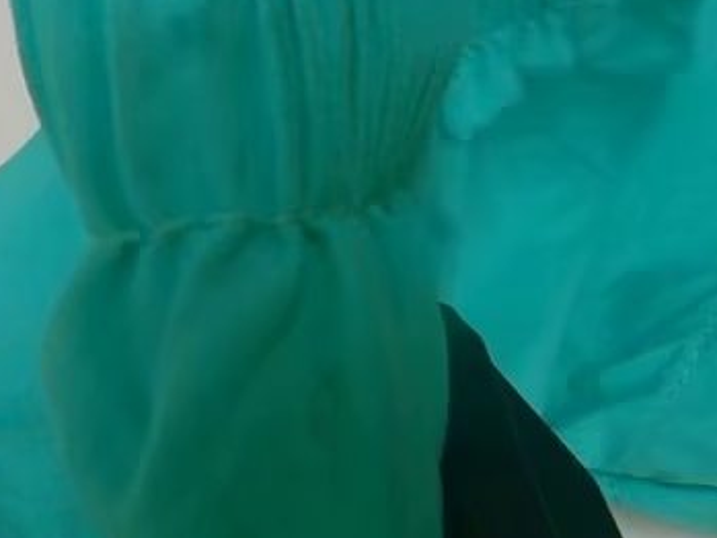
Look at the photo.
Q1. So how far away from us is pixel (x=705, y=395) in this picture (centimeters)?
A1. 14.5 centimeters

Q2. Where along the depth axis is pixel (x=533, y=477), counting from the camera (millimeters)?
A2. 67 millimeters

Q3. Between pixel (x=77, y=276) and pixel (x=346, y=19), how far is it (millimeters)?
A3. 28 millimeters

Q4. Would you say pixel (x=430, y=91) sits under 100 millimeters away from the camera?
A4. Yes

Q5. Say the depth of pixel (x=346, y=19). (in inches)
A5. 2.4 inches

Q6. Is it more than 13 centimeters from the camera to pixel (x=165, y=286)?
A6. No

